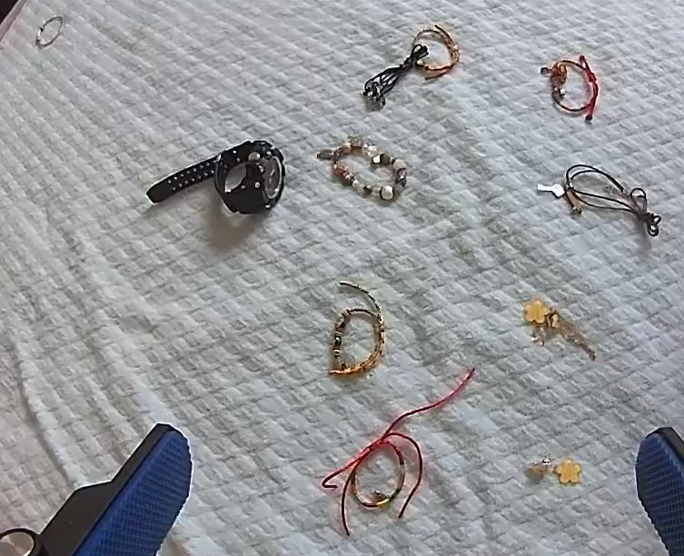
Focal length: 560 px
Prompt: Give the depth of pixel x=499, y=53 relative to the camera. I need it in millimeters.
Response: 527

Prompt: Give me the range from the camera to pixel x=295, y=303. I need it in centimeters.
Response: 46.8

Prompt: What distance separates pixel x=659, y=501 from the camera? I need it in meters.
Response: 0.095

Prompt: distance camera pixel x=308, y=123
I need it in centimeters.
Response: 53.1

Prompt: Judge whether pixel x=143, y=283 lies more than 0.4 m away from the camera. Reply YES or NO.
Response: YES

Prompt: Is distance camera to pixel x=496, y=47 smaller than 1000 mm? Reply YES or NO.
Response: YES

